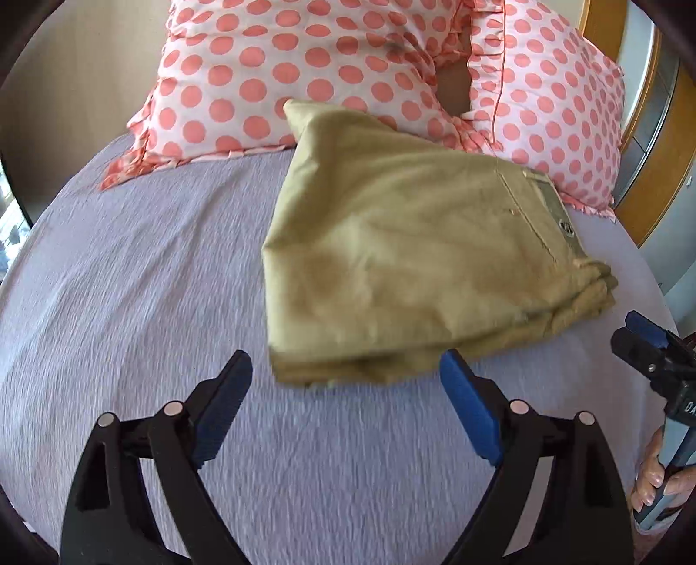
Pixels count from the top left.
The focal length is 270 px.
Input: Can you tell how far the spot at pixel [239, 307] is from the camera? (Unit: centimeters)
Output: 15cm
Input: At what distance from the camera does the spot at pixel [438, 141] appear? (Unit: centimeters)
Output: 30cm
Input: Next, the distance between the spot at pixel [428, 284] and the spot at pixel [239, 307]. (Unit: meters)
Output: 0.11m
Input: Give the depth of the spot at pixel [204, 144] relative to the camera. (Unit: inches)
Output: 9in
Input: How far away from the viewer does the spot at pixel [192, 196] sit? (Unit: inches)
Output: 8in
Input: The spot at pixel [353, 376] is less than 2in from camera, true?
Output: no
